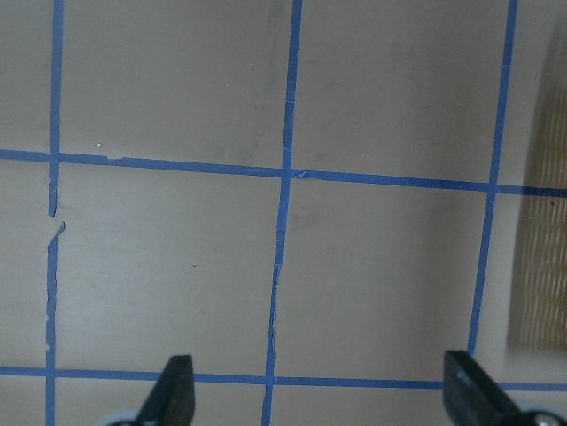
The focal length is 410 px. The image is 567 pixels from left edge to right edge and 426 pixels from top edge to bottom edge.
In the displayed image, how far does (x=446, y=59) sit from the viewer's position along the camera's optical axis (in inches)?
17.61

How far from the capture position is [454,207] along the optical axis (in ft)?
1.532

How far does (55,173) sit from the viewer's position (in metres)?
0.430

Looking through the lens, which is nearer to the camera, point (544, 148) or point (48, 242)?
point (48, 242)

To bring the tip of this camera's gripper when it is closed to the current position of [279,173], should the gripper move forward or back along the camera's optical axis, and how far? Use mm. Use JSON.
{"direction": "forward", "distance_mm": 288}

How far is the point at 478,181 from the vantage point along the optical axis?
466 mm

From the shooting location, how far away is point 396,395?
488mm

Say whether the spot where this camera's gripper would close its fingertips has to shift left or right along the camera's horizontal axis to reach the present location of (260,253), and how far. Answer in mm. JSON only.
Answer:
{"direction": "left", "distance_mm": 43}

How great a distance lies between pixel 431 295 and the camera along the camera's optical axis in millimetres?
477

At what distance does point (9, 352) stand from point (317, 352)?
342mm

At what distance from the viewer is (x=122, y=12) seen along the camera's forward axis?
417 millimetres

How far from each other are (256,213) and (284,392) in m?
0.213

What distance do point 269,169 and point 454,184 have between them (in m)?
0.209

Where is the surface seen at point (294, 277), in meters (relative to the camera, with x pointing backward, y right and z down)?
(-0.462, 0.006, 0.076)

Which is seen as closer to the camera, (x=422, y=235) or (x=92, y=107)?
(x=92, y=107)

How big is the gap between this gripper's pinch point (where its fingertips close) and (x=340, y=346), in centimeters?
33.5

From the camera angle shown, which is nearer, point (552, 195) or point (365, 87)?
point (365, 87)

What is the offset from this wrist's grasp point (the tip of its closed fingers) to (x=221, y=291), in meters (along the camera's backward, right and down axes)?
(-0.298, -0.087, 0.031)

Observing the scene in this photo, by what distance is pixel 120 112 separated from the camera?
42.8 cm

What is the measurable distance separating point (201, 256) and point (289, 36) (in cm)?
25.3

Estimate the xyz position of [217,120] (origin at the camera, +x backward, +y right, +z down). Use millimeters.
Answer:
(-436, -76, -96)

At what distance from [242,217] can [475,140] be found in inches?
10.82

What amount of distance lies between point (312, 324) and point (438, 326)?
14.9 centimetres

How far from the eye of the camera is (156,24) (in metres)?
0.421

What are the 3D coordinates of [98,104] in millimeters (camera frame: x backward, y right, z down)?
(-425, -198, -110)
